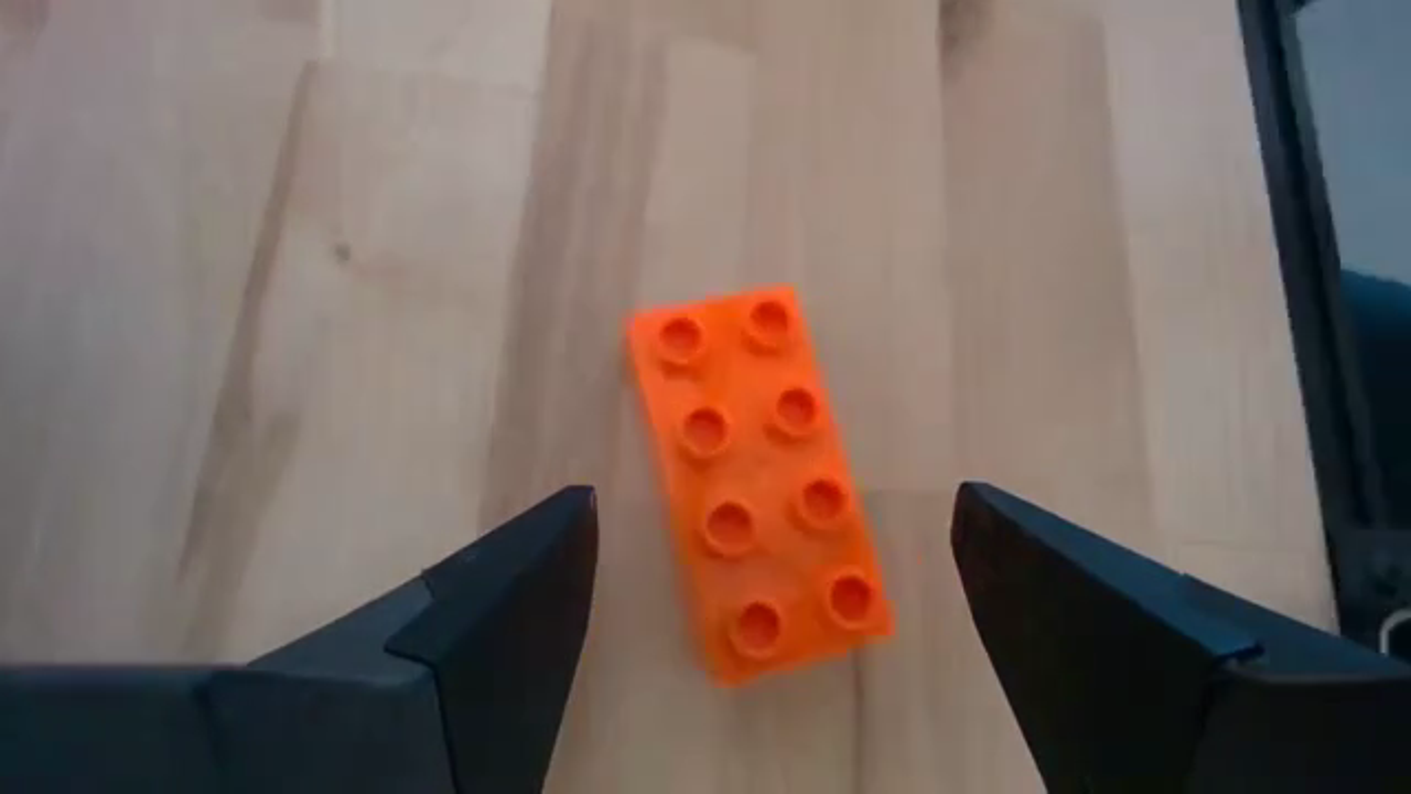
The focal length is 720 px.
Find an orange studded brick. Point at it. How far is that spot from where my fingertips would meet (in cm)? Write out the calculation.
Where the fingertips would meet: pixel (778, 529), depth ≈ 11.0 cm
Orange studded brick: pixel (759, 486), depth ≈ 11.3 cm
Forward = object depth − fingertip depth = 11.3 − 11.0 = 0.3 cm
Right of the fingertips ≈ -0.3 cm
Down from the fingertips ≈ -0.6 cm
Total distance = √(forward² + right² + down²) = √(0.3² + (-0.3)² + (-0.6)²) = 0.7 cm
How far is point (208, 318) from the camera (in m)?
0.125
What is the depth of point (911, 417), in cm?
14.4
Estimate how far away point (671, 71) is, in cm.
15.5
